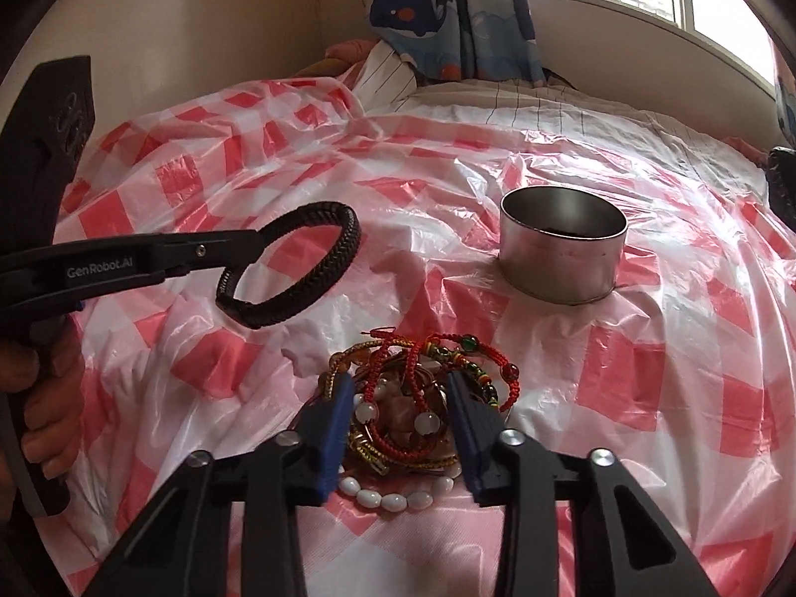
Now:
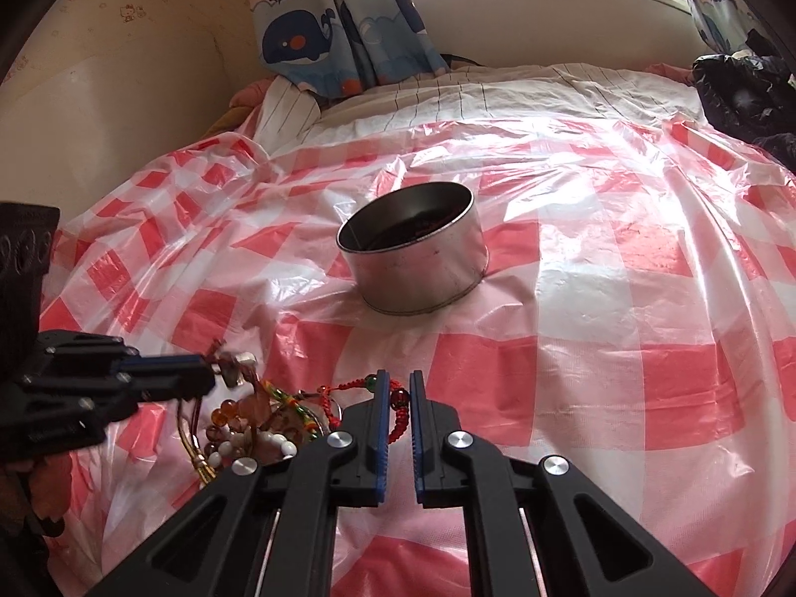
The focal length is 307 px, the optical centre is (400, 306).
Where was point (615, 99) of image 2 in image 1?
[696, 161]
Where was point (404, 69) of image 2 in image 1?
[505, 71]
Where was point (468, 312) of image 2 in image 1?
[609, 313]
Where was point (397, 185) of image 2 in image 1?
[524, 180]
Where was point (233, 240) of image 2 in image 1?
[353, 177]
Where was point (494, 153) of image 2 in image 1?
[604, 179]
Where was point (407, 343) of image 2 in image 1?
[564, 326]
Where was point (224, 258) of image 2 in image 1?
[345, 192]
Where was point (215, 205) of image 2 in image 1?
[303, 145]
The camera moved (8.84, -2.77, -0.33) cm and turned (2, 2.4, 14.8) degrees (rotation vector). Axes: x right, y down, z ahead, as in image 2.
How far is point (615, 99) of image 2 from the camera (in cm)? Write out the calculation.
Match in image 1: (696, 161)
Lens distortion: too large to triangulate
Estimated depth ≈ 42.8 cm
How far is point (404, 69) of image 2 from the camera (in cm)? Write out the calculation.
Match in image 1: (505, 71)
Lens distortion: too large to triangulate
Estimated depth ≈ 73.1 cm
